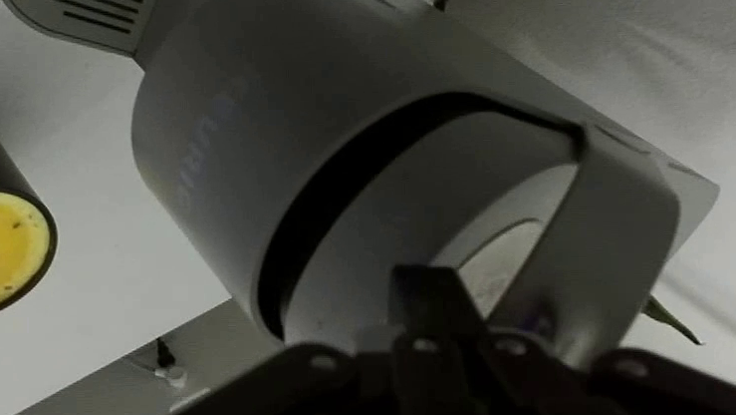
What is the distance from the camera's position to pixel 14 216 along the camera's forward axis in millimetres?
372

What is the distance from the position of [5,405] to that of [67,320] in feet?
0.320

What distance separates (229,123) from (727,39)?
568mm

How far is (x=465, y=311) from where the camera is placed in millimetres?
146

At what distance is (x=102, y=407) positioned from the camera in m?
1.075

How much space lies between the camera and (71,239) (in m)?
0.532

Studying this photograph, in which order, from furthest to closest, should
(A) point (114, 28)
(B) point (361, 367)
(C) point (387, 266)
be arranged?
(A) point (114, 28) > (C) point (387, 266) > (B) point (361, 367)

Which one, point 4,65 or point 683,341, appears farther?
point 683,341

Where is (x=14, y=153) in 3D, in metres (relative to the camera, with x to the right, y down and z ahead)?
(-0.232, -0.036, 0.462)

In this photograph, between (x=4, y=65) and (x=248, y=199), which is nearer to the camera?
(x=248, y=199)

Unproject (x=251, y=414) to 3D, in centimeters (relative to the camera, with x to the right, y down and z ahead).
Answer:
(-1.7, 3.0, 10.4)

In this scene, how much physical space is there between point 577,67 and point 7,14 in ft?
1.865

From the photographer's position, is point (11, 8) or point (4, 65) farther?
point (4, 65)

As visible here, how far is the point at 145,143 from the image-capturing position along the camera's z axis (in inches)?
10.43

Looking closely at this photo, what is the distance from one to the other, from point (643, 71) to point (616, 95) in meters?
0.038

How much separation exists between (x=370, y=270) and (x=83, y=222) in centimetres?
39.1

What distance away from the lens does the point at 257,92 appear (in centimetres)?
23.4

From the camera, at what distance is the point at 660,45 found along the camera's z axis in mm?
712

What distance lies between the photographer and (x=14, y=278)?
0.394 m

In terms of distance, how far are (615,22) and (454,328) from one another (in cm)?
66.8

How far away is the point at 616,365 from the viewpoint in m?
0.125

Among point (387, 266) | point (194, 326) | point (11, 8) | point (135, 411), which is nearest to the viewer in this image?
point (387, 266)

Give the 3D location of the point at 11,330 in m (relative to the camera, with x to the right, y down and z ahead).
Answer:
(-0.280, 0.097, 0.547)
